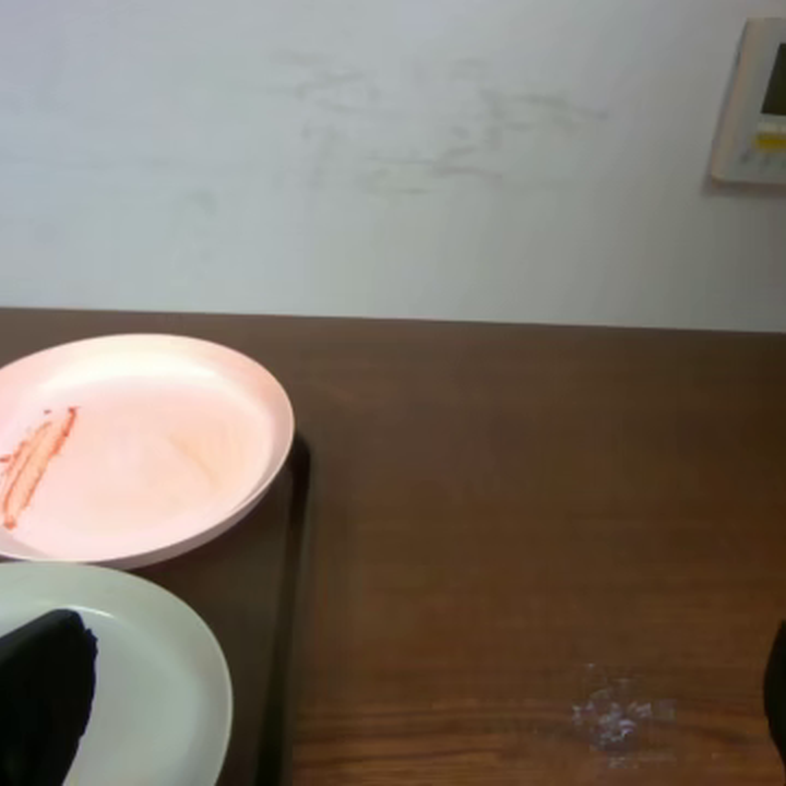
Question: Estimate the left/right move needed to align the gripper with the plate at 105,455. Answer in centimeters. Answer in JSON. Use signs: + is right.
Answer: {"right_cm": -18.1}

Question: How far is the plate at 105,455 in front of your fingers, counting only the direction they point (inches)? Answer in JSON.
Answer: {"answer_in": 10.7}

